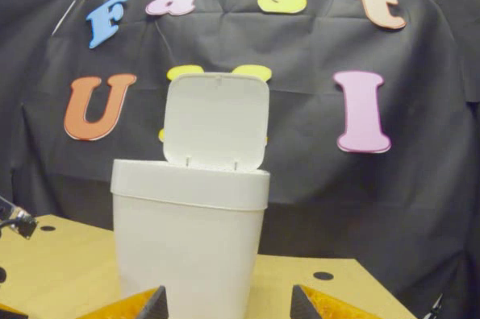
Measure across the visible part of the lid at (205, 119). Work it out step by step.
True size ≈ 19.3 cm
Edge pixels: (164, 117), (267, 124)
Size in the image = √((267 - 164)² + (124 - 117)²) = 103 px
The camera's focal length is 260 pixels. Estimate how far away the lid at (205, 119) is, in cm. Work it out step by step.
Distance from the camera = focal length × true size / size in the image = 260 × 19.3 / 103 = 48.7 cm
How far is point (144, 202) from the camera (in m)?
0.296
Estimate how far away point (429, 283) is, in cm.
63.1
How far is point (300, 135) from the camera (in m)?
0.724
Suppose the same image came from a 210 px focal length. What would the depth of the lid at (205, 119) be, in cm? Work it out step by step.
Distance from the camera = focal length × true size / size in the image = 210 × 19.3 / 103 = 39.3 cm
